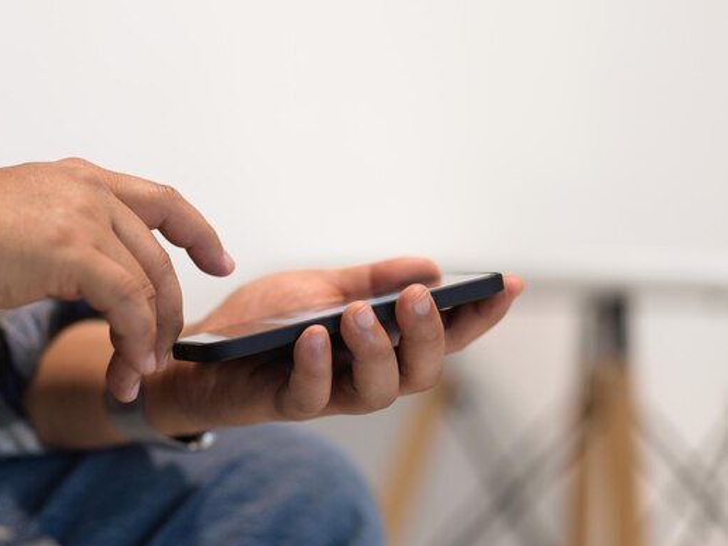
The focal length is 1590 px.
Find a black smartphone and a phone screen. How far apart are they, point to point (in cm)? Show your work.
Black smartphone: pixel (323, 316), depth ≈ 65.5 cm
Phone screen: pixel (318, 311), depth ≈ 69.1 cm
Difference across the image ≈ 0.3 cm
Depth difference = 69.1 − 65.5 = 3.6 cm
Distance = √(difference across the image² + depth difference²) = √(0.3² + 3.6²) = 3.6 cm
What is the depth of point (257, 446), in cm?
84.2
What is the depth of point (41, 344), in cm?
83.2
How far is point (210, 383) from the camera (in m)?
0.722
